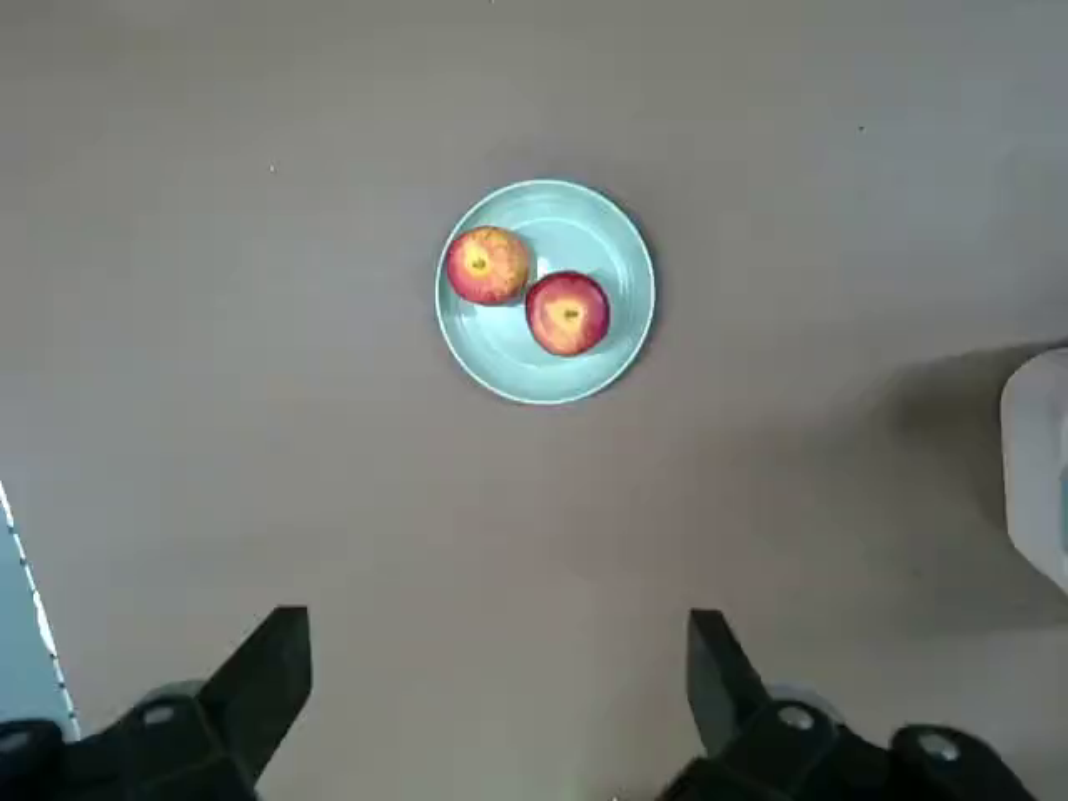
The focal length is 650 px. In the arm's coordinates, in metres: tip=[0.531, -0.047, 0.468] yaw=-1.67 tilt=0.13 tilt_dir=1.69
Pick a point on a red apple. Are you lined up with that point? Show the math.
Red apple: pixel (564, 301)
Spot straight below the gripper: (599, 390)
Gap right in the picture ~ -0.027 m
Gap up in the picture ~ 0.080 m
Picture right, in the arm's axes = (cos(yaw), sin(yaw)) = (cos(-1.67), sin(-1.67)) = (-0.099, -0.995)
Picture up, in the arm's axes = (-sin(yaw), cos(yaw)) = (0.995, -0.099)
Move = gap right * picture right + gap up * picture up = -0.027 * (-0.099, -0.995) + 0.080 * (0.995, -0.099) = (0.082, 0.019) m
Target = tip + move = (0.531, -0.047) + (0.082, 0.019) = (0.613, -0.028) m
Length of the move = sqrt(0.082**2 + 0.019**2) = 0.084 m
Lined up (within 0.02 m)? 0.084 >= 0.02, so no
